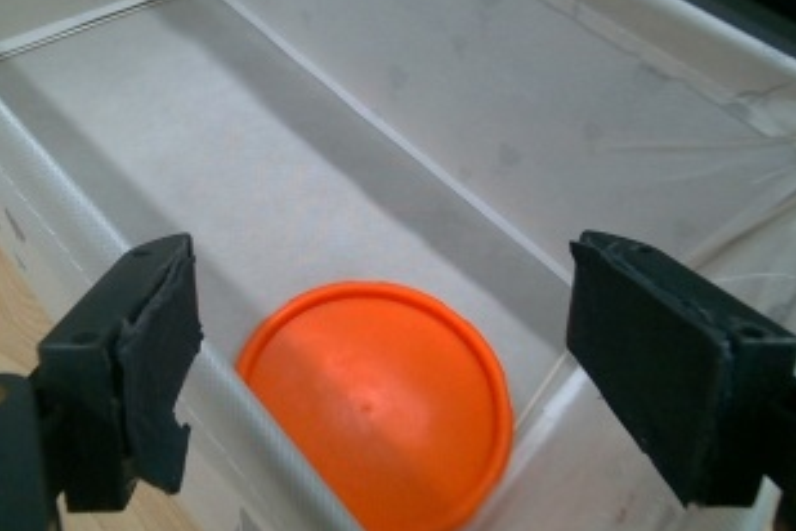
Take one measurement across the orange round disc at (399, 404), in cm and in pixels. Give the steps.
True size ≈ 14.7 cm
Edges: (308, 291), (480, 504)
Size in pixels = √((480 - 308)² + (504 - 291)²) = 274 px
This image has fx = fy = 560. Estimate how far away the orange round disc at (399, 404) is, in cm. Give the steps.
Distance = focal length × true size / size in pixels = 560 × 14.7 / 274 = 30.0 cm
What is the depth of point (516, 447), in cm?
31.8
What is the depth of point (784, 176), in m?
0.262
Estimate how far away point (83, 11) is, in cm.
45.3
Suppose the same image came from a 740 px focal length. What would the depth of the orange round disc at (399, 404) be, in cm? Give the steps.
Distance = focal length × true size / size in pixels = 740 × 14.7 / 274 = 39.7 cm
